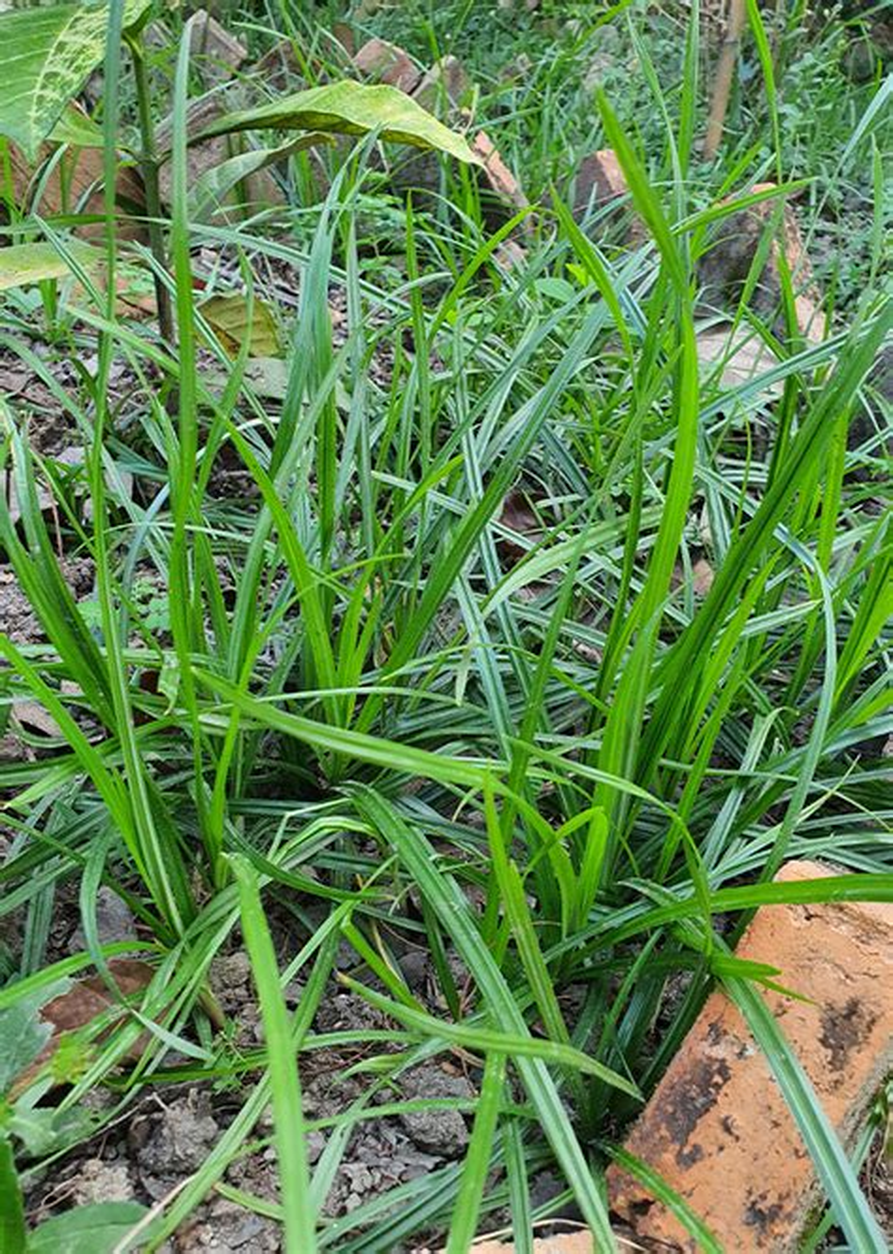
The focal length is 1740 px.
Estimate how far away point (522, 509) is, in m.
1.439
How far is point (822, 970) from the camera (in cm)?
97.9
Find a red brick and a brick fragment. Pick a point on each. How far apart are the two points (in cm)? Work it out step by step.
Red brick: at (603, 189), depth ≈ 190.5 cm
Brick fragment: at (741, 258), depth ≈ 180.4 cm
Gap across the image ≈ 16.5 cm
Depth gap = 190.5 − 180.4 = 10.1 cm
Total distance = √(gap across the image² + depth gap²) = √(16.5² + 10.1²) = 19.3 cm
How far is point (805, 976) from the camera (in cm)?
97.9
